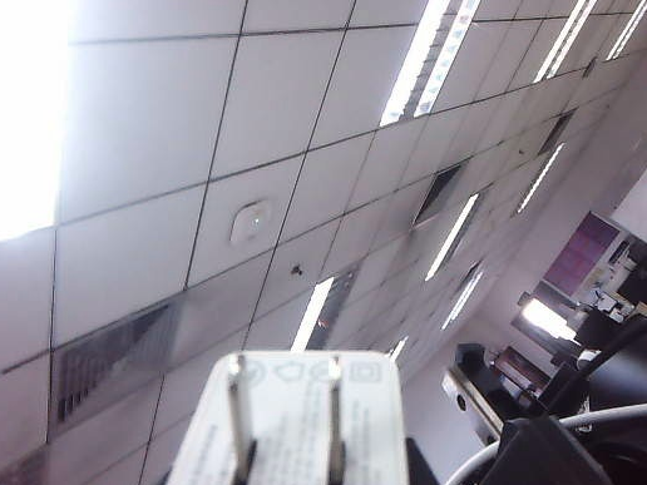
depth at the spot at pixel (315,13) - 2.08 m
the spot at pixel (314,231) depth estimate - 3.17 m
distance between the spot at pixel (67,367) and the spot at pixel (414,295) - 3.77 m
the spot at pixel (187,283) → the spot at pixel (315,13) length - 1.27 m
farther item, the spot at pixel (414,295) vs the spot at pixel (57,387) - The spot at pixel (414,295)
